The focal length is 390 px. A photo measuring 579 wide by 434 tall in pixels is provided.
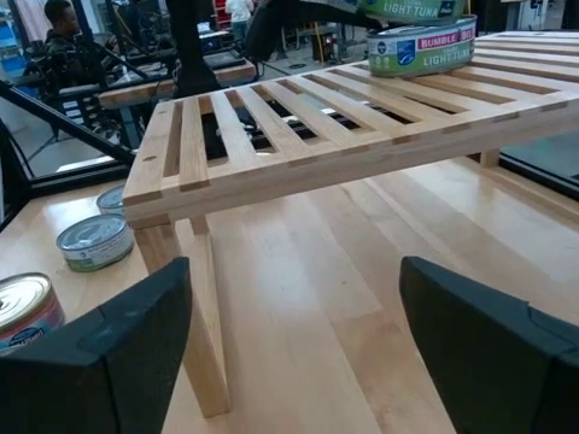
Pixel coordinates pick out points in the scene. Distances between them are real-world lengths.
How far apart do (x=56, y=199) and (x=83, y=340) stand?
2.566 feet

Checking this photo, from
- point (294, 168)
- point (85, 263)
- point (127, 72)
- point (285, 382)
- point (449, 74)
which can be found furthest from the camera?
point (127, 72)

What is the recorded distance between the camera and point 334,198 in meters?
0.513

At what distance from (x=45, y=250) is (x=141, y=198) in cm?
45.6

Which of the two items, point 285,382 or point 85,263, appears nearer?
point 285,382

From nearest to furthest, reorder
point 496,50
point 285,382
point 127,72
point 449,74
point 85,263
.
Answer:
point 285,382 → point 449,74 → point 496,50 → point 85,263 → point 127,72

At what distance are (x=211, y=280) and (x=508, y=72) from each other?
29.9cm

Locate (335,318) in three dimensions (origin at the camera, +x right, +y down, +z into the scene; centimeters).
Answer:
(3.6, 8.1, 31.7)

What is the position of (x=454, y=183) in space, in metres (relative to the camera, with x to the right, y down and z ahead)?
(0.206, -0.042, 0.510)

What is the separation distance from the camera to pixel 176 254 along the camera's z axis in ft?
0.679

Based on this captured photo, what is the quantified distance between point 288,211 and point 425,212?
6.24 inches

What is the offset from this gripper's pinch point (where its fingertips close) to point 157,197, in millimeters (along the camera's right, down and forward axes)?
(-67, -28, 79)

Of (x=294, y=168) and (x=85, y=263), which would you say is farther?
(x=85, y=263)

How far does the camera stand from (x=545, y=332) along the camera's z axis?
69mm

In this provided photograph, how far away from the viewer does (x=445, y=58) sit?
320mm

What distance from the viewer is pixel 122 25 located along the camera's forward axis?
8.510 ft

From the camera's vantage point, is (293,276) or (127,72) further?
(127,72)

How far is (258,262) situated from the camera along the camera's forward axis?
0.401 metres

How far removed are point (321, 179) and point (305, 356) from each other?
0.149 meters

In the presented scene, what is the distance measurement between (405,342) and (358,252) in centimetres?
12.0

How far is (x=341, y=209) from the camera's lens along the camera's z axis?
1.582 ft

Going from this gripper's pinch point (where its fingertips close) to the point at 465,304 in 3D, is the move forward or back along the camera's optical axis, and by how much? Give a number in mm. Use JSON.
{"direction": "back", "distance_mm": 29}

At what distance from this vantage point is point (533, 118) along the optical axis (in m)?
0.217

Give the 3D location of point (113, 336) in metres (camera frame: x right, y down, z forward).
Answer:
(-0.029, 0.020, 0.064)

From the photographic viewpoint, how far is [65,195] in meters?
0.734

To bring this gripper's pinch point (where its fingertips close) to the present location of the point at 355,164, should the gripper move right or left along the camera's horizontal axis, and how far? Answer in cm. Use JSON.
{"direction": "right", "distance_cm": 3.1}

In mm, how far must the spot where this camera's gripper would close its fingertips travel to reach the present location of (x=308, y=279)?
261
